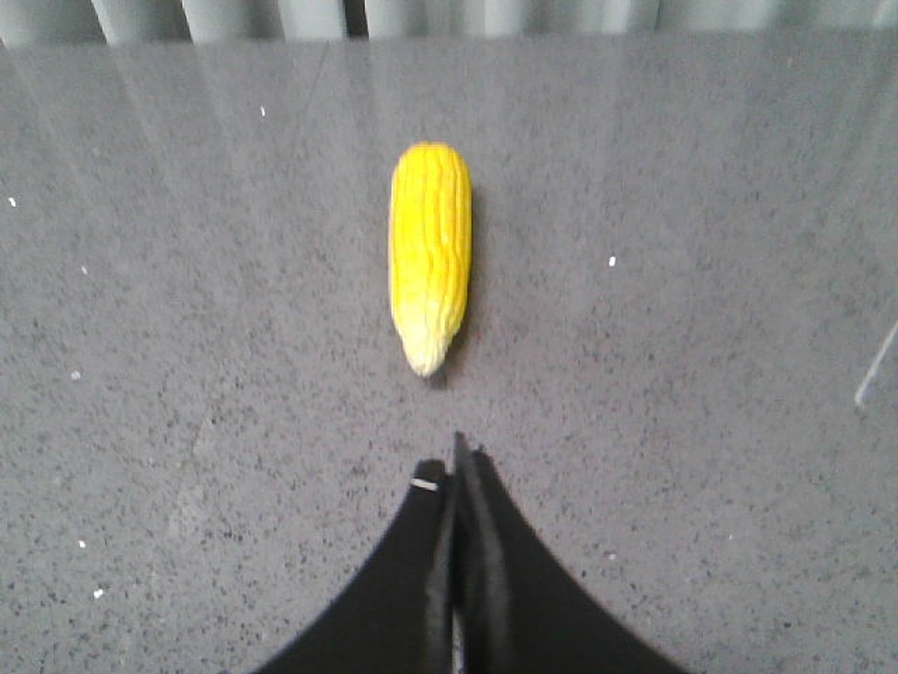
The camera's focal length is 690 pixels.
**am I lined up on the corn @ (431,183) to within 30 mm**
Yes

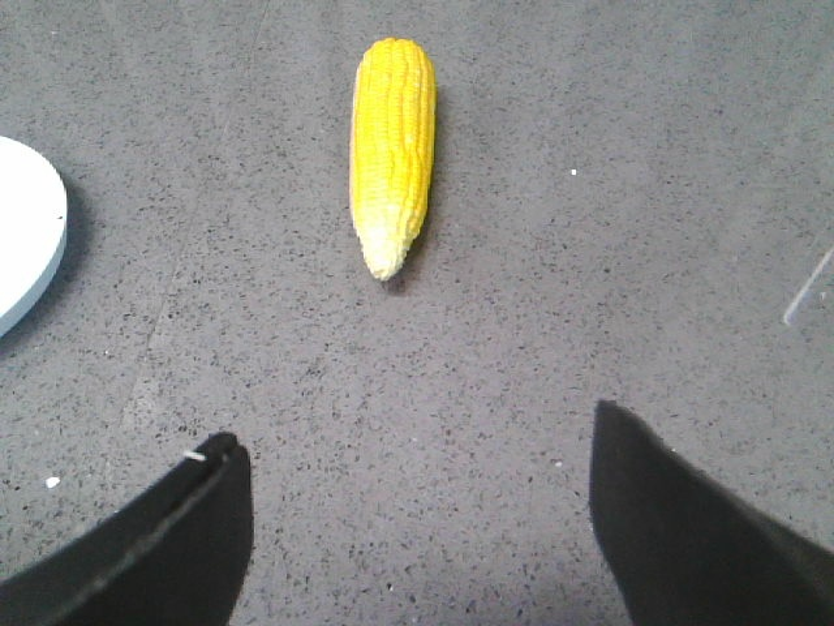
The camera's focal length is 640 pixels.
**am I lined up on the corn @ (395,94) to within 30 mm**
No

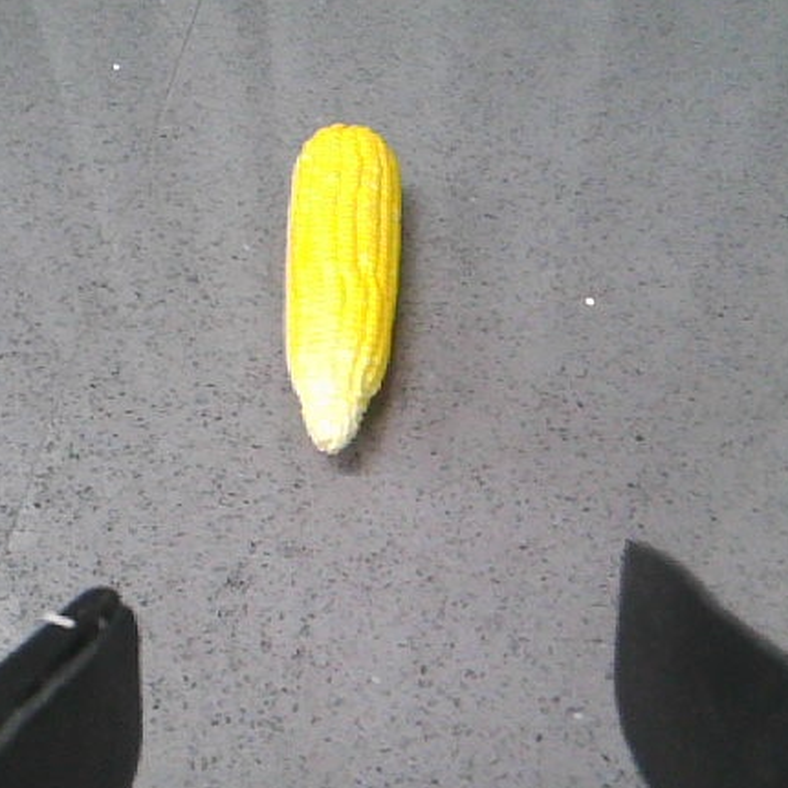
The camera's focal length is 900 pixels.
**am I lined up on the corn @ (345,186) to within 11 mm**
No

